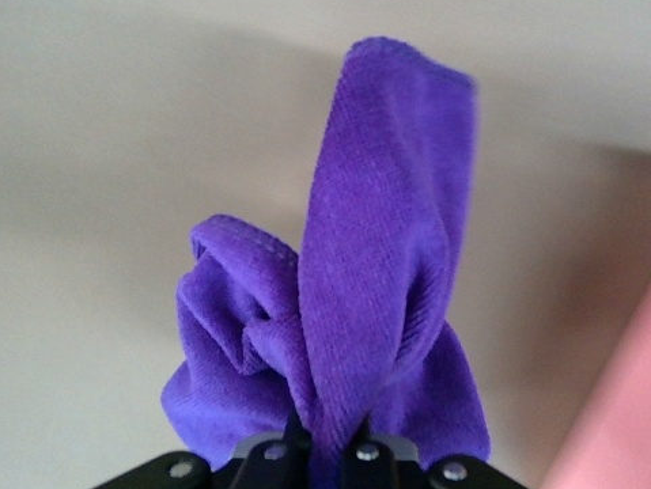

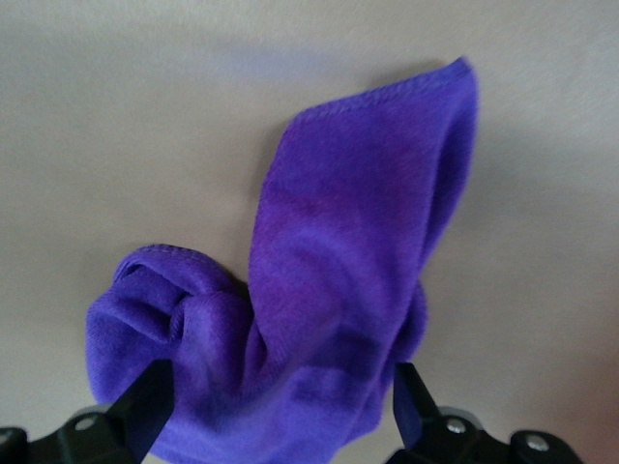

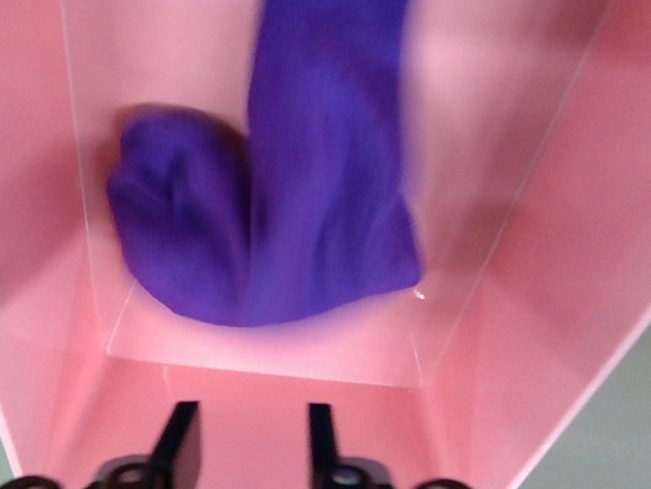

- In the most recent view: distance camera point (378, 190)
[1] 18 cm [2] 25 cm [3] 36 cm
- 2
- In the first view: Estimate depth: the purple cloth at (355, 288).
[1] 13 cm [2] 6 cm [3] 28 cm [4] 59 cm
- 1
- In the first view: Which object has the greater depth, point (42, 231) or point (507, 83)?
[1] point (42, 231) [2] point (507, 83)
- 1
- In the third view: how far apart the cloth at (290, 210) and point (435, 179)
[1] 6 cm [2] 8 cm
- 2
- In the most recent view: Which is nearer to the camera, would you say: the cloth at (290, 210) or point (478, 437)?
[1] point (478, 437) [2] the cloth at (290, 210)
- 2
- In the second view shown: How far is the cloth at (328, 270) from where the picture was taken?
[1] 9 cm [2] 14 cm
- 2
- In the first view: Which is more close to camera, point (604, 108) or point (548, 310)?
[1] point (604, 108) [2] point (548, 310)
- 1
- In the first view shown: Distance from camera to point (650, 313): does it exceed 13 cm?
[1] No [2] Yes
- 2
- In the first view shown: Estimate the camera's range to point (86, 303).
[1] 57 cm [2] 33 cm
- 2
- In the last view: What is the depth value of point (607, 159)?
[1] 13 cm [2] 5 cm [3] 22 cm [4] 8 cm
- 3
